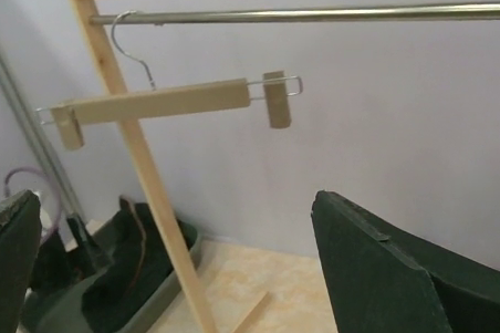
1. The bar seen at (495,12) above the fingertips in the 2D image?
yes
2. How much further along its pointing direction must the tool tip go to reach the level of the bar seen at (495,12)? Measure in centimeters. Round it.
13cm
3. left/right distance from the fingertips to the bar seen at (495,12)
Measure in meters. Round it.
right: 0.16m
